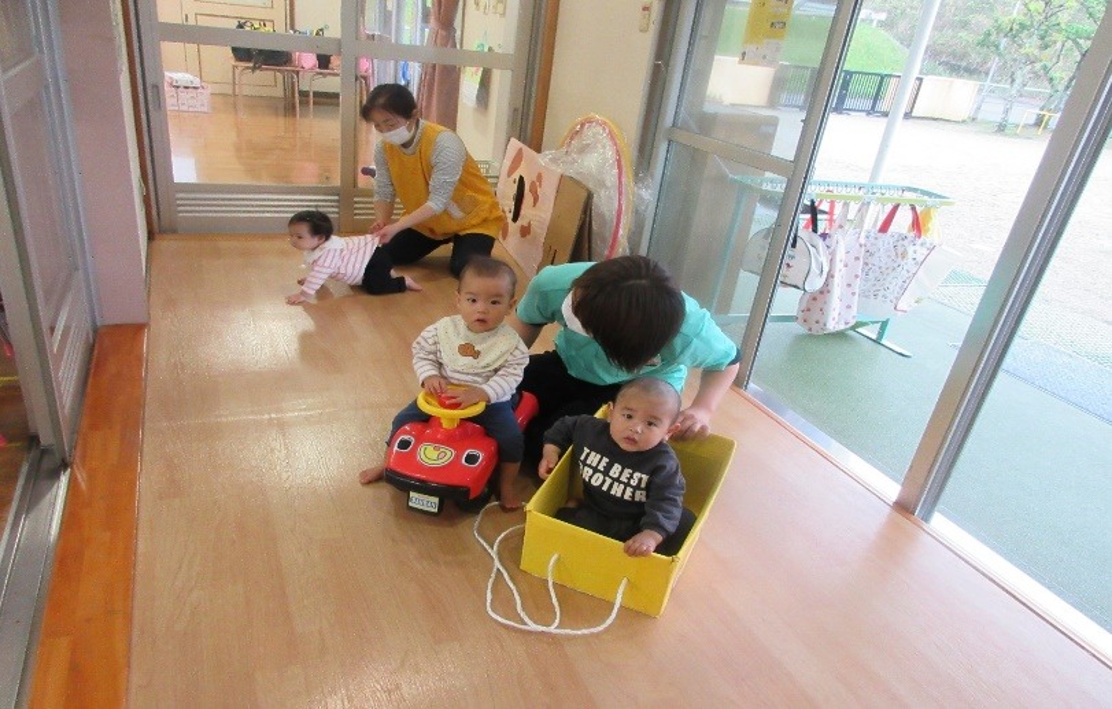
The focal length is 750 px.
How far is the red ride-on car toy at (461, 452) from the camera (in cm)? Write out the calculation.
Endpoints: (385, 480), (535, 398)
Actual span ≈ 38.9 cm
Span in pixels = √((535 − 385)² + (480 − 398)²) = 171 px
Depth = focal length × actual span / span in pixels = 750 × 38.9 / 171 = 170.6 cm
